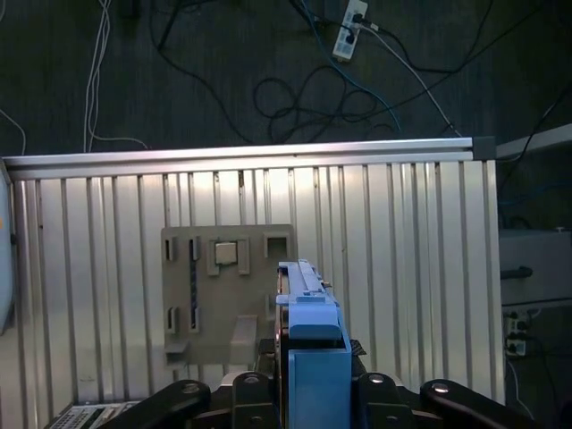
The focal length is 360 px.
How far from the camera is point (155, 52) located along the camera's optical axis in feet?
4.560

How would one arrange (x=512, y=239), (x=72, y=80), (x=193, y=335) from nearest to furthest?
(x=193, y=335) < (x=512, y=239) < (x=72, y=80)

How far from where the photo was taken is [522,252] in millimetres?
1042

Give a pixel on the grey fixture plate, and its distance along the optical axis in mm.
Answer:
(228, 286), 555 mm

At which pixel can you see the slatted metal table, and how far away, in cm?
[402, 269], 57.5 cm

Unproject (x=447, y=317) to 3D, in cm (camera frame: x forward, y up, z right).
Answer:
(57.8, -16.1, 26.7)

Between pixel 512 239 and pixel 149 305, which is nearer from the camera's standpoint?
pixel 149 305

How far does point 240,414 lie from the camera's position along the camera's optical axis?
9.3 cm

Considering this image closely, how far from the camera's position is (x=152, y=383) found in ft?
1.822

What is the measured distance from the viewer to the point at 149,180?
1.835 ft

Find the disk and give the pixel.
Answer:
(312, 343)

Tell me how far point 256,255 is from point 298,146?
186 millimetres

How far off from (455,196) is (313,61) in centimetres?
104.0

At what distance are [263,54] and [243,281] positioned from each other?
1.135 meters

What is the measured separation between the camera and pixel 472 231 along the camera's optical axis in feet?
1.899

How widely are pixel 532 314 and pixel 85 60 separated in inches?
80.43

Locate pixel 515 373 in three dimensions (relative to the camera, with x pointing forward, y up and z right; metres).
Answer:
(1.434, -0.629, 0.945)

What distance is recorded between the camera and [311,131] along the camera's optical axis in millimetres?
1418

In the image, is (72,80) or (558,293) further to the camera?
(72,80)

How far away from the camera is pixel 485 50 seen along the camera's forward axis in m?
1.451
